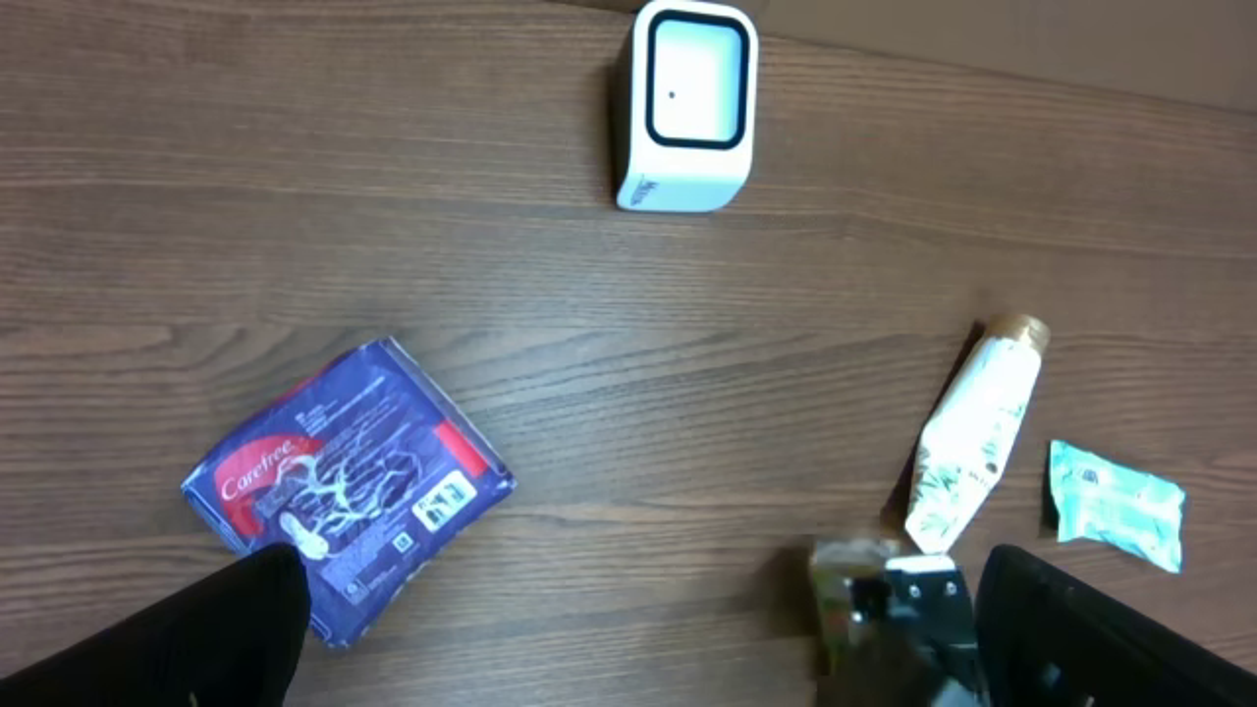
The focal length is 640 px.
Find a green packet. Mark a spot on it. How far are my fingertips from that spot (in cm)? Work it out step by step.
Where the fingertips would meet: pixel (626, 581), depth ~ 9.5 cm
Green packet: pixel (1120, 503), depth ~ 54.8 cm
Ahead = object depth - fingertip depth = 54.8 - 9.5 = 45.3 cm
Right of the fingertips ~ 42.4 cm
Down from the fingertips ~ 9.5 cm
Distance = sqrt(ahead**2 + right**2 + down**2) = sqrt(45.3**2 + 42.4**2 + 9.5**2) = 62.8 cm
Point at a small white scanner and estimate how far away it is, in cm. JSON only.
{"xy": [682, 95], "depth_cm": 42.1}
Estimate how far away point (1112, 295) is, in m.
0.618
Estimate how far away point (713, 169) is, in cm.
43.6
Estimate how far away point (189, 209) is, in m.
0.394
